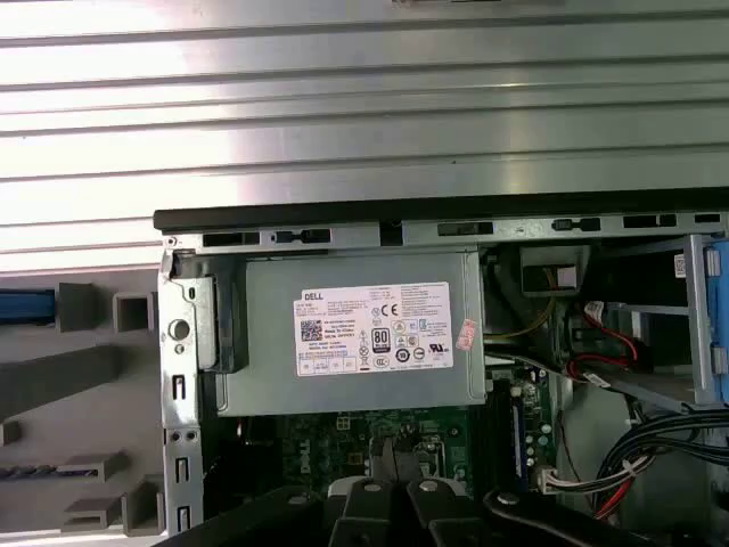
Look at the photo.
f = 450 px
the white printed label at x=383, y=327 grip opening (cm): 4.3
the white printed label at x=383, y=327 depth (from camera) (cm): 22.3
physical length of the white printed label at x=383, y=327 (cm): 7.6
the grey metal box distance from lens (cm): 22.1
